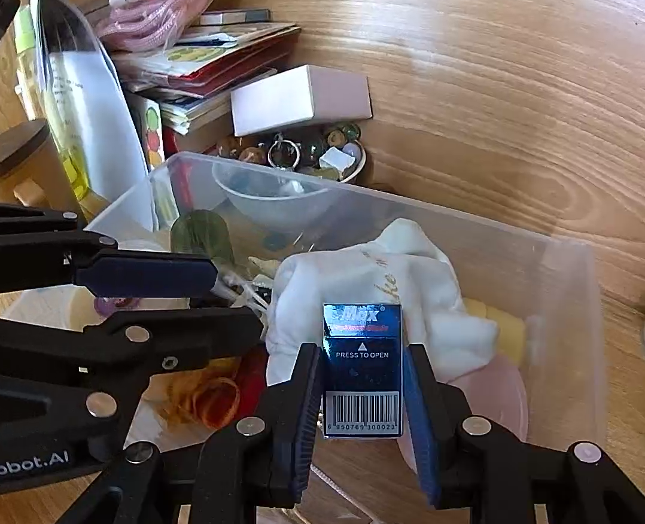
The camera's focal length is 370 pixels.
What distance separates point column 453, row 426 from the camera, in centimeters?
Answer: 7.5 cm.
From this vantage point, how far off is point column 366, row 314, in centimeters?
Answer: 12.2 cm.
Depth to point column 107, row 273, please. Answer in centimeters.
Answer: 11.9 cm.
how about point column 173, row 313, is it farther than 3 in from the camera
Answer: Yes.
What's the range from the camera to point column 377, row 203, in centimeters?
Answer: 18.5 cm.
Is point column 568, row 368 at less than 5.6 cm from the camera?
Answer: No.
